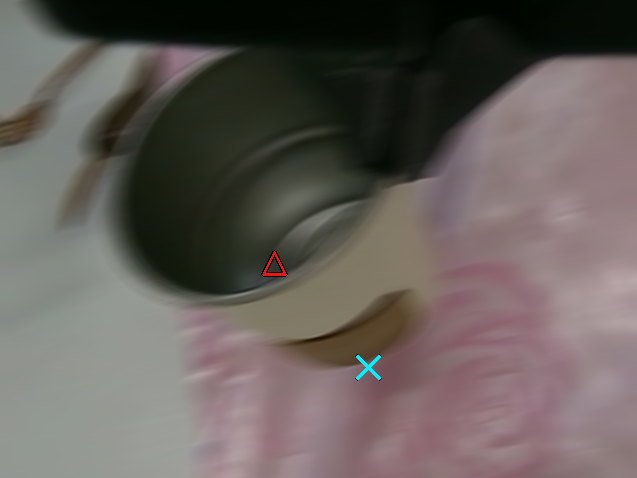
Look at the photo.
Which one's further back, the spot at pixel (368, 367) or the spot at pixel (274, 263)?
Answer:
the spot at pixel (368, 367)
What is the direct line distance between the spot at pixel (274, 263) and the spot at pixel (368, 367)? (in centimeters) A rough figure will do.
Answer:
~13 centimeters
